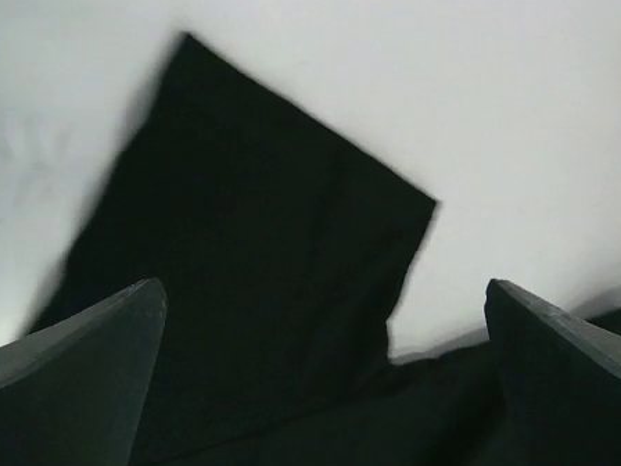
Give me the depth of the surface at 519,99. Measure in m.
0.36 meters
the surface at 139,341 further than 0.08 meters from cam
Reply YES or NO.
YES
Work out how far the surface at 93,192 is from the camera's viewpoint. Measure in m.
0.22 meters
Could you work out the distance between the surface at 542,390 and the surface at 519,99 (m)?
0.30 meters
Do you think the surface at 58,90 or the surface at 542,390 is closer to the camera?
The surface at 542,390
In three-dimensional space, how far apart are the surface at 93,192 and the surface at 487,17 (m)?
0.25 meters
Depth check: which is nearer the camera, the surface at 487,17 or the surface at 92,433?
The surface at 92,433
